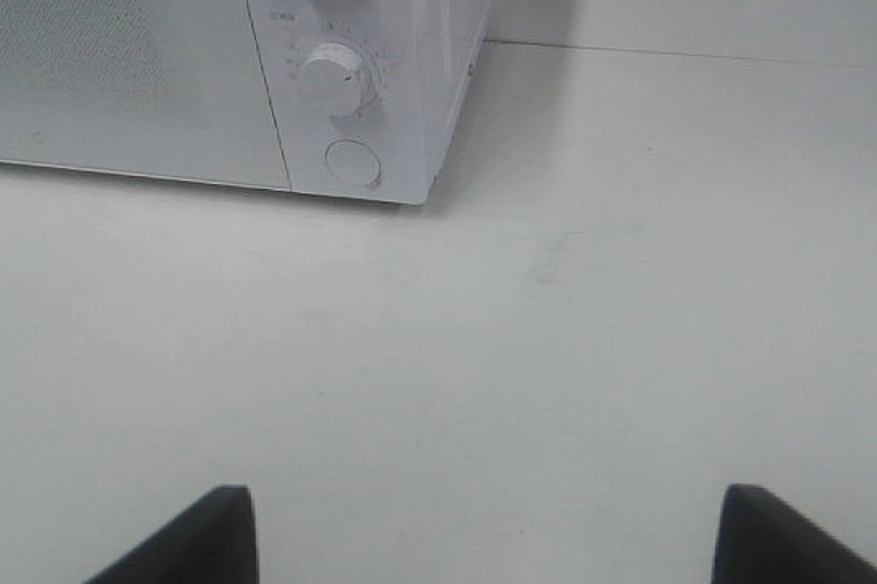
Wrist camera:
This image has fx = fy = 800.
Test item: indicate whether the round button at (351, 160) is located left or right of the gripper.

Left.

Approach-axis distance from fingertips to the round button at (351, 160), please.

0.416 m.

